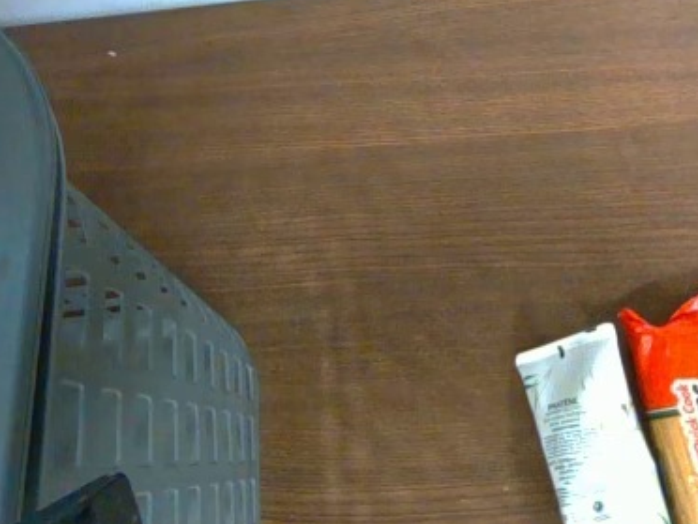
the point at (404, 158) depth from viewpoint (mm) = 464
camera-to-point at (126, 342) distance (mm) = 252
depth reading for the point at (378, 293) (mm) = 437
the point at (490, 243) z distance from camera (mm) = 427
